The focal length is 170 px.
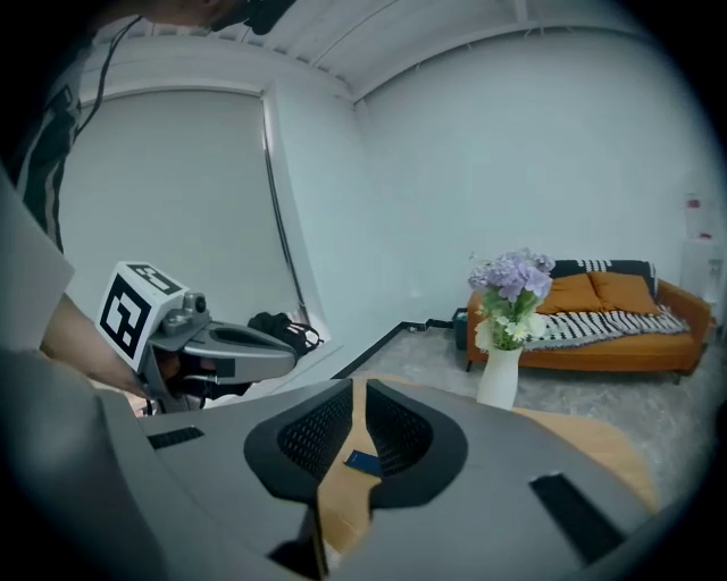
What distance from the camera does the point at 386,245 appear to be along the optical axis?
63.72 inches

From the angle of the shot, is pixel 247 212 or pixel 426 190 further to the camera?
pixel 426 190

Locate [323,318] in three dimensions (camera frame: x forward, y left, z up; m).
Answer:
(1.161, 0.250, -0.146)

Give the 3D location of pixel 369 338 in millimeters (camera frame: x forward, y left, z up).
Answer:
(1481, -90, -367)

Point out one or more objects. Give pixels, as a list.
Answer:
- blue wrapper [361, 461]

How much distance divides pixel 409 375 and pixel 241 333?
1.24 metres

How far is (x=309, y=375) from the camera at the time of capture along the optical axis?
3.498 ft

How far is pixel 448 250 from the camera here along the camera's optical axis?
140.6 centimetres

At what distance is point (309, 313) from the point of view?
1.28 meters

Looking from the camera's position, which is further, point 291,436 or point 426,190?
point 426,190

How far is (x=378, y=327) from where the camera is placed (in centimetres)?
156.3

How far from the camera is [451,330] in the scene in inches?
62.49

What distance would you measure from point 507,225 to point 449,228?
0.47 metres

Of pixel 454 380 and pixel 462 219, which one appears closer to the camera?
pixel 454 380

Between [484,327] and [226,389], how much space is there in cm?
42.8

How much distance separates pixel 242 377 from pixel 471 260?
1.63 m

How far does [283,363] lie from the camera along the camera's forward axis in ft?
0.51

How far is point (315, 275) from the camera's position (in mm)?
1075
